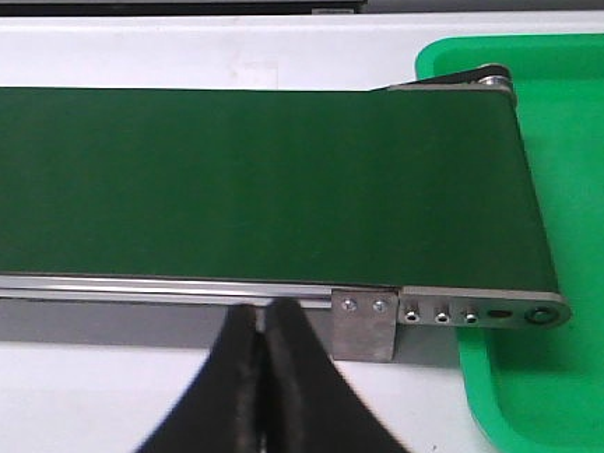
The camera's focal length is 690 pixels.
Does the point at column 460, row 274 appear closer to the camera than the point at column 394, row 0 in this picture?
yes

Range to the point at column 354, row 197? No need to be exact. Answer in a sentence.
As far as I can tell, the point at column 354, row 197 is 379 mm from the camera.

Which lies at the greater depth: the point at column 311, row 41 or the point at column 281, row 406? Answer in a sentence.
When the point at column 311, row 41 and the point at column 281, row 406 are compared by camera distance, the farther is the point at column 311, row 41.

What's the z-distance of the point at column 38, row 432 from the camera? No need to be exact. Answer in a sentence.
From where the picture was taken, the point at column 38, row 432 is about 369 mm away.

Camera-to-point at column 281, row 31 range? No need to be exact. Answer in a sentence.
As far as I can tell, the point at column 281, row 31 is 582 mm from the camera.

How much is the distance from the point at column 354, row 197 to the point at column 460, row 274? No need to be exact. Answer in a sentence.
The distance separating the point at column 354, row 197 and the point at column 460, row 274 is roughly 71 mm.

